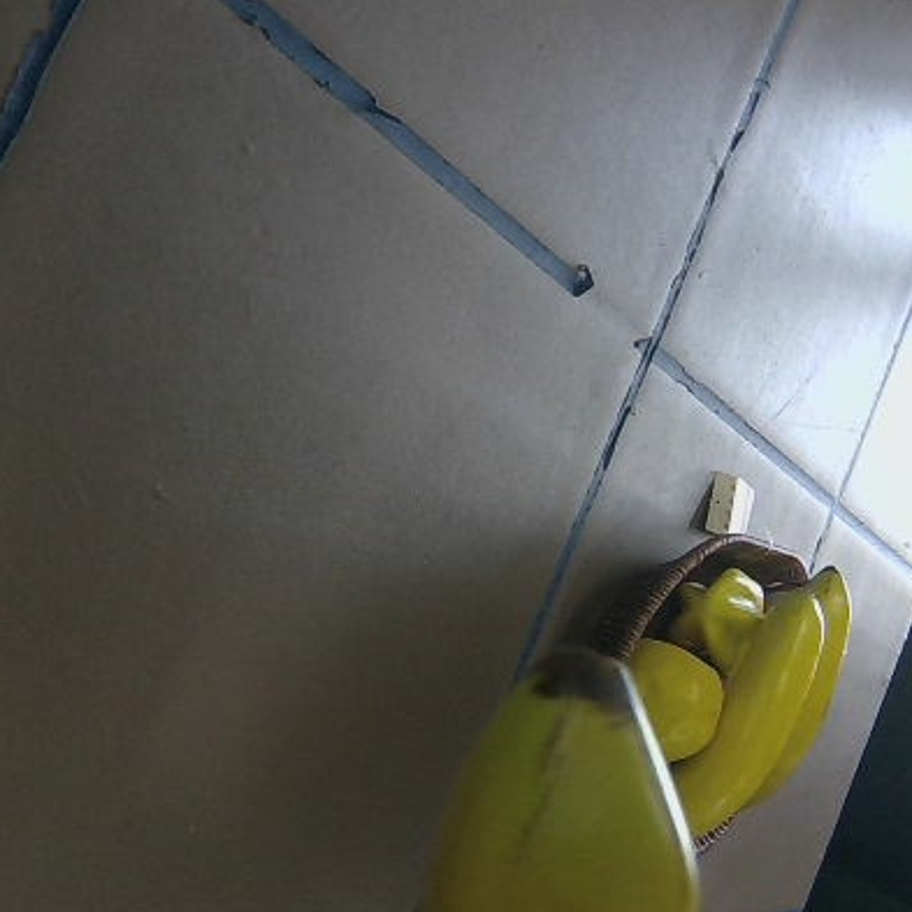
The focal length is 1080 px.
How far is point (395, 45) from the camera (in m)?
0.41
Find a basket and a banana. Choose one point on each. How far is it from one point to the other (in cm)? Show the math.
Basket: pixel (625, 623), depth: about 62.9 cm
Banana: pixel (771, 681), depth: about 63.0 cm
Difference in the image plane: about 9.2 cm
Depth difference = 63.0 - 62.9 = 0.1 cm
Distance = sqrt(difference in the image plane^2 + depth difference^2) = sqrt(9.2^2 + 0.1^2) = 9.2 cm
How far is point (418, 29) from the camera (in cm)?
42.1
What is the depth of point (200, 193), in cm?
36.5
